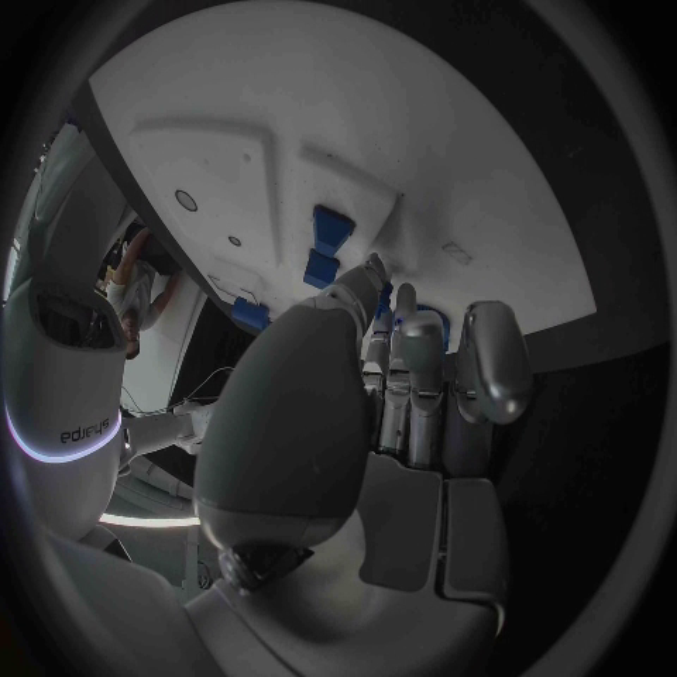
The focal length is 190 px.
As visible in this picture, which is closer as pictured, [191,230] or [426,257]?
[426,257]

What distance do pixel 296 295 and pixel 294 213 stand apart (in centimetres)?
13.2

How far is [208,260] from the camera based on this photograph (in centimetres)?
21.3

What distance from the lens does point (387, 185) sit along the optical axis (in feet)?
0.27

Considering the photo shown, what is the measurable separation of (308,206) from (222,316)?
1.69 metres

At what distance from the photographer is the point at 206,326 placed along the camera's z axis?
1415 mm

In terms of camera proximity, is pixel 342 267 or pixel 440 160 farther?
pixel 342 267

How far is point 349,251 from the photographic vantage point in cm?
12.2

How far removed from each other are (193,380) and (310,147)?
1850 mm

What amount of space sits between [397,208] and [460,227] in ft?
0.12

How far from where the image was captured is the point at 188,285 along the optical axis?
1.31m

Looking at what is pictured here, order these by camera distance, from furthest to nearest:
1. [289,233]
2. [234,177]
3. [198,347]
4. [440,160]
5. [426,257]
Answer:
1. [198,347]
2. [289,233]
3. [426,257]
4. [234,177]
5. [440,160]

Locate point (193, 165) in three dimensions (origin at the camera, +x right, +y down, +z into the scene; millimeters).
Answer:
(-92, -86, 79)

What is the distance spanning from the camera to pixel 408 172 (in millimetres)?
73

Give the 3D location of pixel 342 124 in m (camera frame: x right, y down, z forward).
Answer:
(0.000, -0.073, 0.062)

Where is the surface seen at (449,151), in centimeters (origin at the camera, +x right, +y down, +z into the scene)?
(4.4, -6.2, 5.7)

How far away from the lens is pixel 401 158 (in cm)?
6.8

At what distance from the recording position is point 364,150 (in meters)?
0.07

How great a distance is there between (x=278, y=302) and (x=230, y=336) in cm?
145.3

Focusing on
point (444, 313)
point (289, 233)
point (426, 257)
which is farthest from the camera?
point (444, 313)

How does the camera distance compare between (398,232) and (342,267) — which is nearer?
(398,232)

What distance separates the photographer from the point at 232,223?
12.6cm
